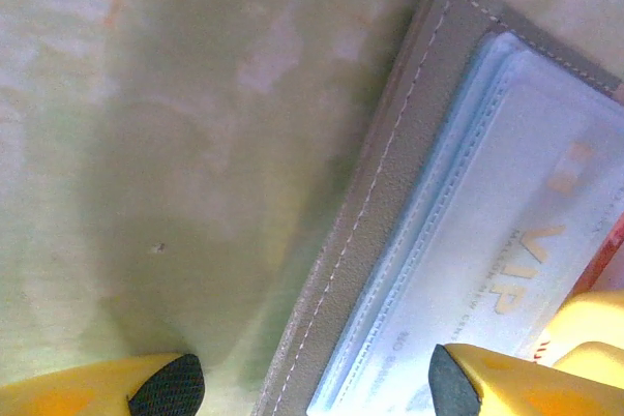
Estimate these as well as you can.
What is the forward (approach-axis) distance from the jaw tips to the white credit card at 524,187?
0.4 in
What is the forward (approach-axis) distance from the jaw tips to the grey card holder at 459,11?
0.3 in
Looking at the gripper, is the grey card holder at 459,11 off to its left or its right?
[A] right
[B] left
[A] right
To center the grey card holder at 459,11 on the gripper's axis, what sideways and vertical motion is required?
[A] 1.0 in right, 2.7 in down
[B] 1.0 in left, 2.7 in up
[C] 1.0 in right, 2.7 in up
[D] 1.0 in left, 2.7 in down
[C] 1.0 in right, 2.7 in up
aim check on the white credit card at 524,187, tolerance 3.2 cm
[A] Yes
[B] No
[B] No
